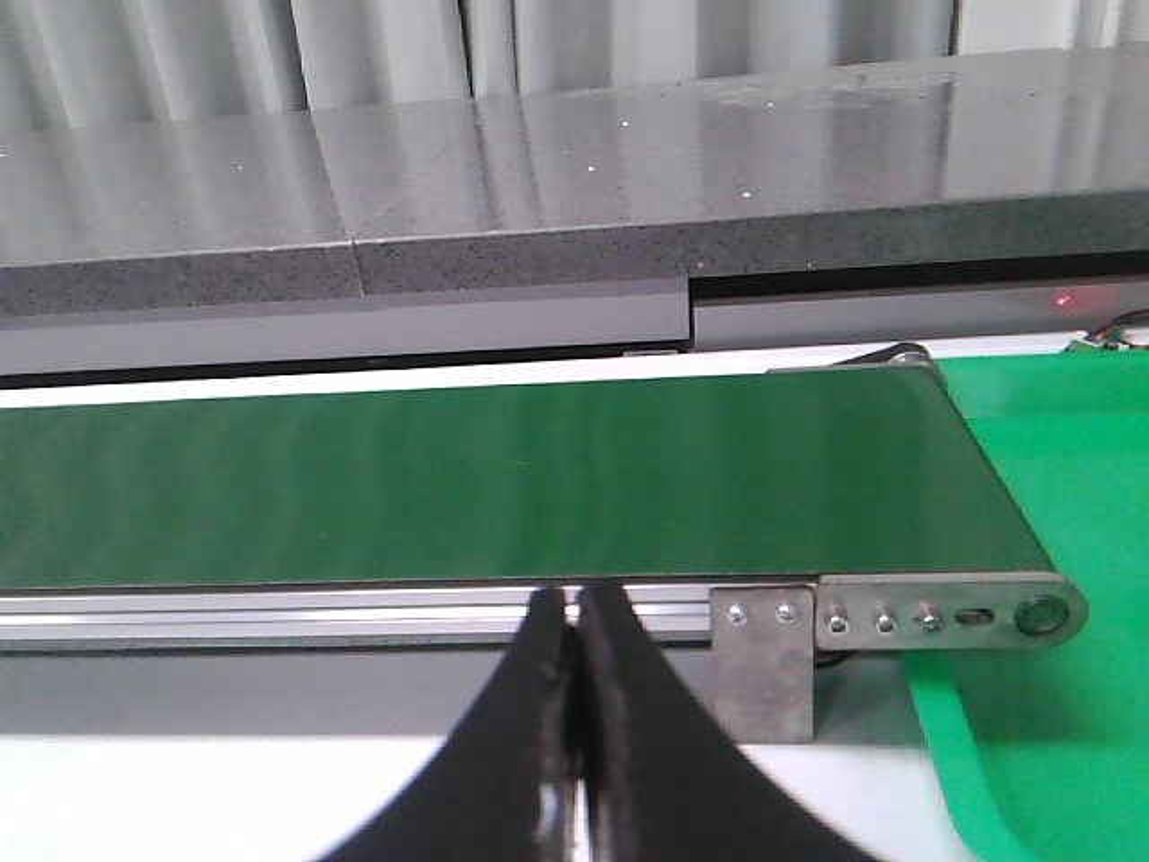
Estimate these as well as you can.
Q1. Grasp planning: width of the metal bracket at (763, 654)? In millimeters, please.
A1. Around 32mm

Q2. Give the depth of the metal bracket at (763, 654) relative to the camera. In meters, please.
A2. Around 0.300m

